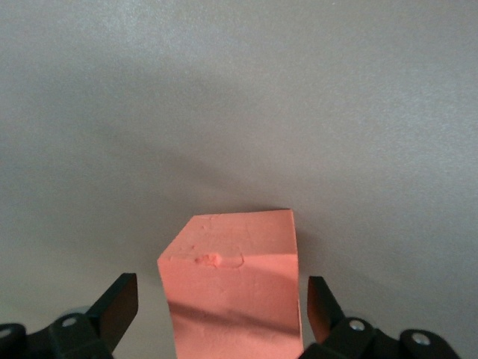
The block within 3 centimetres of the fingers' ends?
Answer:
no
